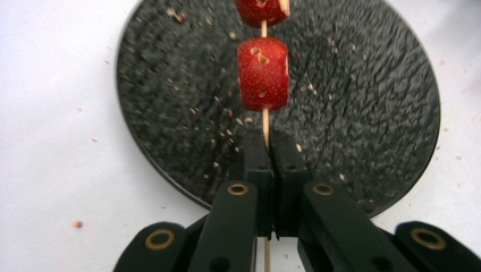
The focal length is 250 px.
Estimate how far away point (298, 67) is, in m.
0.17
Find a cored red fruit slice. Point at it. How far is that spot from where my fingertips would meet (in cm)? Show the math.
Where the fingertips would meet: at (261, 152), depth ~ 11.4 cm
Cored red fruit slice: at (261, 51), depth ~ 9.0 cm
Ahead = object depth - fingertip depth = 9.0 - 11.4 = -2.4 cm
Right of the fingertips ~ -0.2 cm
Down from the fingertips ~ -3.8 cm
Total distance = sqrt(ahead**2 + right**2 + down**2) = sqrt((-2.4)**2 + (-0.2)**2 + (-3.8)**2) = 4.5 cm
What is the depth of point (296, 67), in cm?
17.4
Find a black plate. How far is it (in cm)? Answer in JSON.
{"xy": [360, 116], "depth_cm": 16.3}
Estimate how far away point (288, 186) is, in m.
0.08
